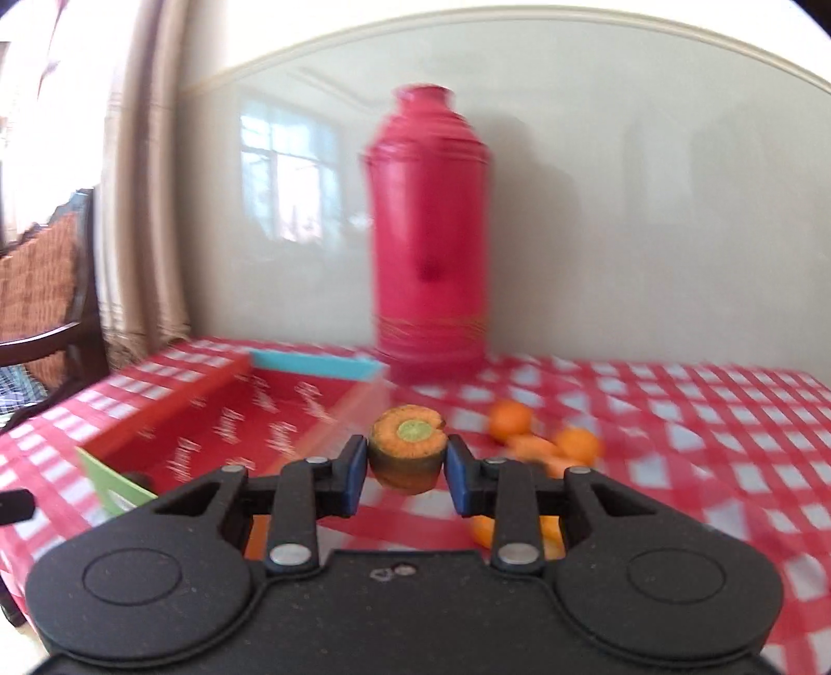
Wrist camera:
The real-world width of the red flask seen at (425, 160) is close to 128 millimeters.
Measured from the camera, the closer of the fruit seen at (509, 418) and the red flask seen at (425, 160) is the fruit.
